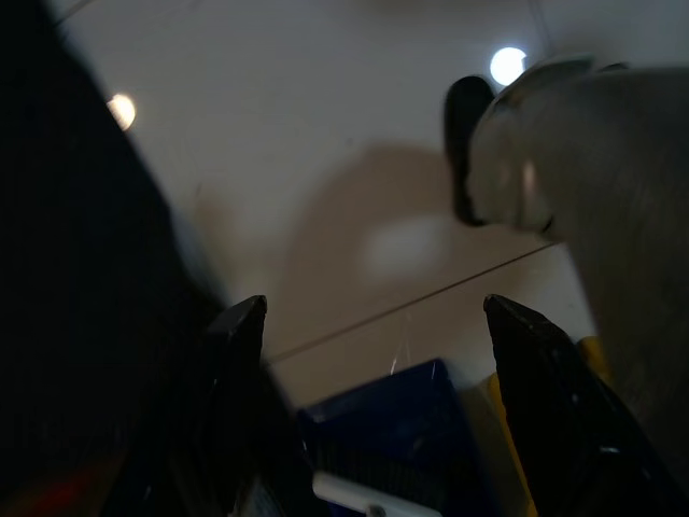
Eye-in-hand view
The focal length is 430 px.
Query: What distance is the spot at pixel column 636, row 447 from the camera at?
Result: It's 6.4 centimetres away.
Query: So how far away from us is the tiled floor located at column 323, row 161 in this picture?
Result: Roughly 58.4 centimetres.
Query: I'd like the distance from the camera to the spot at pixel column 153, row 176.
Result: 60.0 centimetres, roughly.
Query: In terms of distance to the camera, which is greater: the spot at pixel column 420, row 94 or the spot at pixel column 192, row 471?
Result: The farther one is the spot at pixel column 420, row 94.
